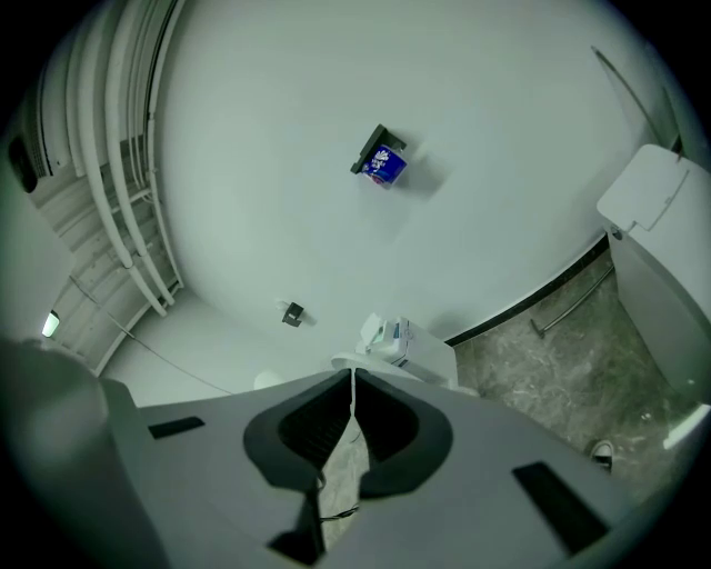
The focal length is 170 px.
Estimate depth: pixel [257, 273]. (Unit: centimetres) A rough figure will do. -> I'd say 109 cm.
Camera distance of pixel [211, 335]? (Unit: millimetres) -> 1658 mm.
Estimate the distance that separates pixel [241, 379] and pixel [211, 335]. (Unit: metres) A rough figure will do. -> My estimate is 0.67 m.
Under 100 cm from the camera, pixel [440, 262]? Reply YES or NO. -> YES
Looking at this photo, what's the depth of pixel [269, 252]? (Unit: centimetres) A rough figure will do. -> Estimated at 93 cm.
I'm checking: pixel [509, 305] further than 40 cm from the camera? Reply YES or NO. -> YES
